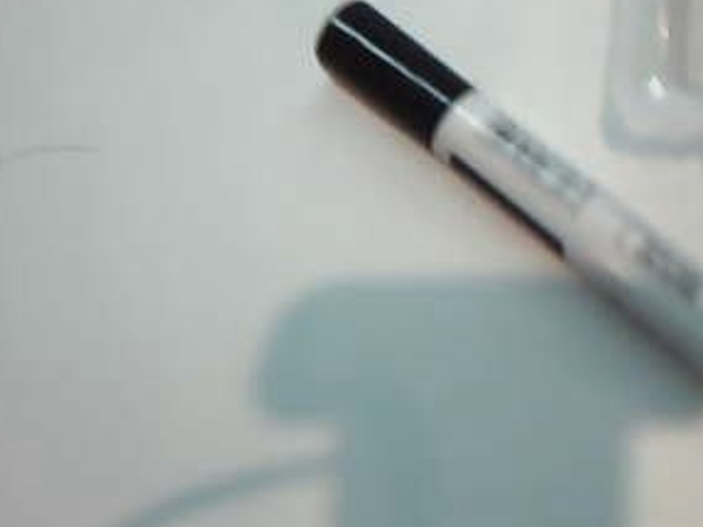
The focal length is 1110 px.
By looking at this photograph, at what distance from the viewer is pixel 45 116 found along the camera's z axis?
0.802 feet

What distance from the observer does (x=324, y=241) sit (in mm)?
222

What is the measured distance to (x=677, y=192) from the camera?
0.202m

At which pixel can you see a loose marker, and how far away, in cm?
[645,278], 18.9 cm

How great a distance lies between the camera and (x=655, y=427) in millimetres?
198

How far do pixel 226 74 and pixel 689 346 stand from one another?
109mm

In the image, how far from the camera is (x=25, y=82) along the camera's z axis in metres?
0.247

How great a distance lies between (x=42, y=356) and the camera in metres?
0.236

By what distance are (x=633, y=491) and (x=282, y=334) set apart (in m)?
0.074

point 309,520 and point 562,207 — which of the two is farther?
point 309,520

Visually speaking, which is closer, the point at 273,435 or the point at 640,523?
the point at 640,523

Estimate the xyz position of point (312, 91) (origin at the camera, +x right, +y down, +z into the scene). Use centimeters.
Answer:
(-0.8, -3.5, 22.7)

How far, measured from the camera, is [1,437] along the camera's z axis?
0.776 feet

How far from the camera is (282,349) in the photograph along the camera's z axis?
0.727ft

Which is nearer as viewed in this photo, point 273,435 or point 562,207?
point 562,207

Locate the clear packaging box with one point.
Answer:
(667, 109)

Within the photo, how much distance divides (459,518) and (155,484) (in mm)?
61

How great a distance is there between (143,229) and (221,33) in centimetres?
4.4

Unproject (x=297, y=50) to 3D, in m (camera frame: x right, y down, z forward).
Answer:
(-0.011, -0.044, 0.229)
